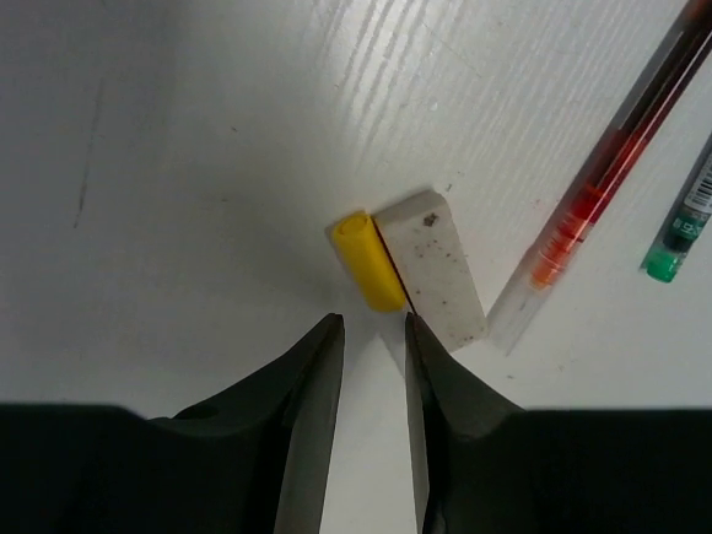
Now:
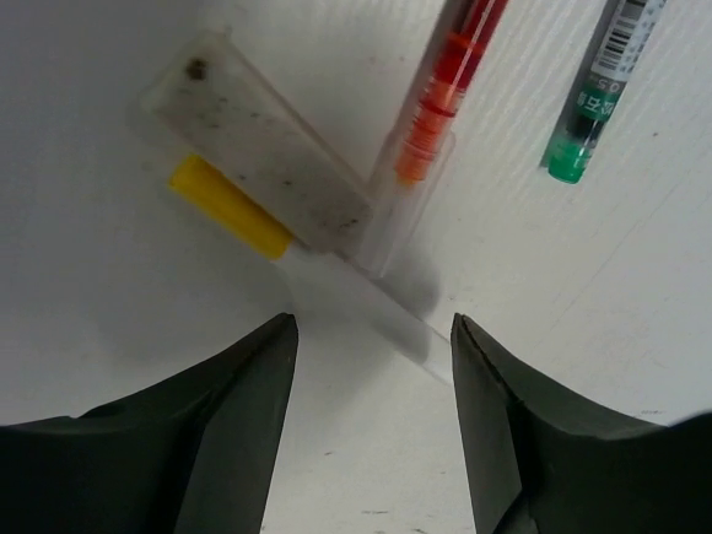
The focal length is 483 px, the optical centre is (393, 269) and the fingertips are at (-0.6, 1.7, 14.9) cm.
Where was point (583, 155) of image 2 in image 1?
[676, 263]
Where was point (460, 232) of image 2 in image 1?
[574, 318]
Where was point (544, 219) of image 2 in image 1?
[639, 306]
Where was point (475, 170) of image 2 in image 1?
[592, 273]
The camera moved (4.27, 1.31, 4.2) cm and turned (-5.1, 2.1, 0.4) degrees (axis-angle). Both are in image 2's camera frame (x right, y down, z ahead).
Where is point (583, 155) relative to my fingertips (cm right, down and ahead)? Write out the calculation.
Match in image 1: (676, 263)
Lens distortion: small
With the camera's turn undone = (676, 263) rotated by (5.1, -2.1, -0.4) degrees = (654, 219)
Shift in x = 654 − 583 = 71 px
Pixels from centre = 654 − 393 = 261 px
Depth = (focal length × move right − pixels from centre × move ahead) ÷ shift = (483 × 4.27 − 261 × 4.2) ÷ 71 = (2062.41 − 1096.2) ÷ 71 = 966.21 ÷ 71 = 13.6 cm
Right of the camera = (x − centre x) × depth ÷ focal length = (583 − 393) × 13.6 ÷ 483 = 5.3 cm
Down from the camera = (y − centre y) × depth ÷ focal length = (155 − 269) × 13.6 ÷ 483 = -3.2 cm
From the fingertips = (right, down, depth) − fingertips = (5.3, -3.2, 13.6) − (-0.6, 1.7, 14.9) = (5.9, -4.9, -1.3) cm
If I closed now, would that point be between the fingertips? no
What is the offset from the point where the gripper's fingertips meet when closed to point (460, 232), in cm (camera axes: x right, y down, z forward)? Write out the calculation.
Match in image 1: (574, 318)
Lens distortion: small
With the camera's turn undone = (574, 318) rotated by (5.1, -2.1, -0.4) degrees = (553, 273)
Shift in x = 553 − 460 = 93 px
Pixels from centre = 553 − 393 = 160 px
Depth = (focal length × move right − pixels from centre × move ahead) ÷ shift = (483 × 4.27 − 160 × 4.2) ÷ 93 = (2062.41 − 672) ÷ 93 = 1390.41 ÷ 93 = 15.0 cm
Right of the camera = (x − centre x) × depth ÷ focal length = (460 − 393) × 15.0 ÷ 483 = 2.1 cm
Down from the camera = (y − centre y) × depth ÷ focal length = (232 − 269) × 15.0 ÷ 483 = -1.1 cm
From the fingertips = (right, down, depth) − fingertips = (2.1, -1.1, 15.0) − (-0.6, 1.7, 14.9) = (2.7, -2.8, 0.1) cm
If I closed now, would that point be between the fingertips? no
